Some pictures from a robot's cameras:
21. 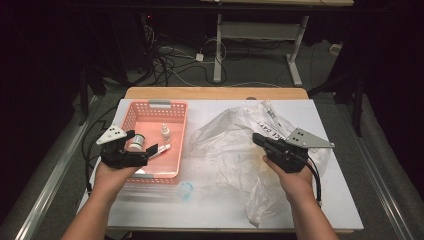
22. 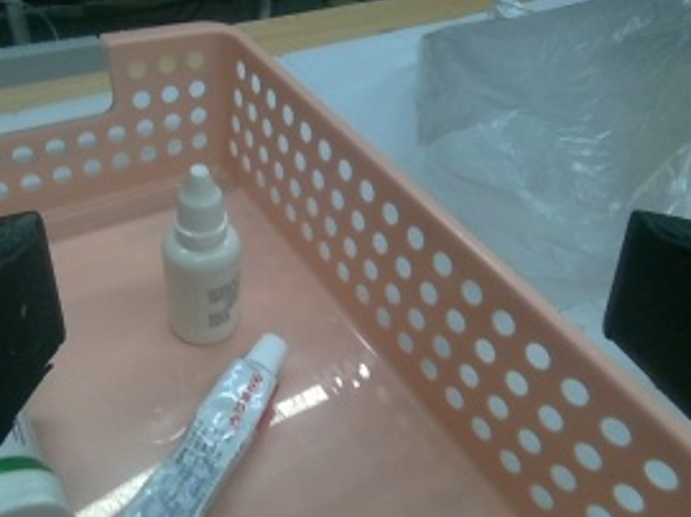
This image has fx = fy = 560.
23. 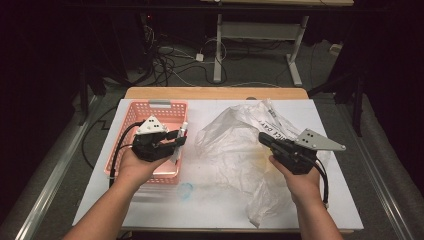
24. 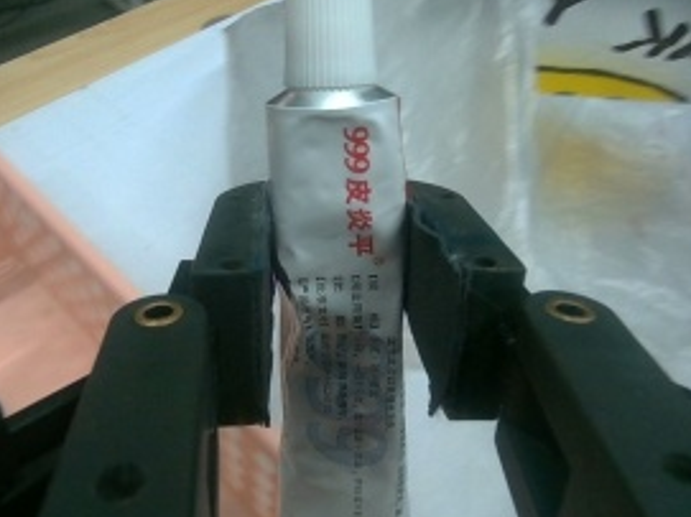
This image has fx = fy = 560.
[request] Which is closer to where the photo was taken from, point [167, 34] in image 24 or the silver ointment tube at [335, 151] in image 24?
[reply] The silver ointment tube at [335, 151] in image 24
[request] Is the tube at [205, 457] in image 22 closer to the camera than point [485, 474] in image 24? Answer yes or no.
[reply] Yes
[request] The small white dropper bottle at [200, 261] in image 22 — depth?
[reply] 20.5 cm
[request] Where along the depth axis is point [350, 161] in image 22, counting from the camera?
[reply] 22.7 cm
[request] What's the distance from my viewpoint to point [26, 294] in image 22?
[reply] 7.1 cm
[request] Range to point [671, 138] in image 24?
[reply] 39.3 cm
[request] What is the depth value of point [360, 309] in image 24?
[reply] 10.0 cm
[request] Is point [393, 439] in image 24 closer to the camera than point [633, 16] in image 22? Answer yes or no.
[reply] Yes
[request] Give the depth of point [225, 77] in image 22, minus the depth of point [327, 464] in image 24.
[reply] 17.9 cm
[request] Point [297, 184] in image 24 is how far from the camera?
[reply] 8.6 cm
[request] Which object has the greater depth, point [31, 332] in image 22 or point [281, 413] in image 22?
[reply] Point [281, 413] in image 22
